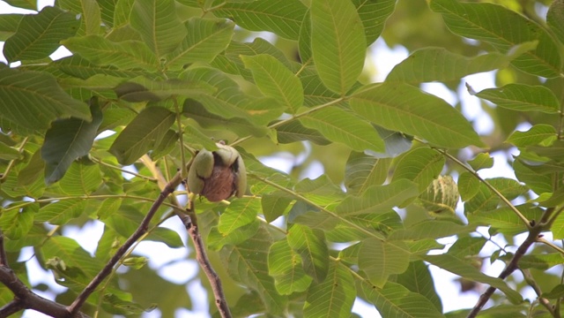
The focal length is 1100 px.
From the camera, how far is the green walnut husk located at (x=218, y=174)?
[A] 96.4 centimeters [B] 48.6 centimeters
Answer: A
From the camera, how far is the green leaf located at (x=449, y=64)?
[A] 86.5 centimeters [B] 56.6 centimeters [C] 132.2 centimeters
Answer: A
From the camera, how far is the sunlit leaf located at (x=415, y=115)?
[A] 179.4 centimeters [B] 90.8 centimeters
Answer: B
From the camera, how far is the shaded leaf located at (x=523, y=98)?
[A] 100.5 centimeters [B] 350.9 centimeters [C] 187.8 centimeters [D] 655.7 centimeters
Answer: A
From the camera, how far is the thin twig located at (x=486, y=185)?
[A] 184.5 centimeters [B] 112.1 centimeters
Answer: B
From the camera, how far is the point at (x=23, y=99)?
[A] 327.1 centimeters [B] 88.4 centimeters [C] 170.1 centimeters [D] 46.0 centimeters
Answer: B
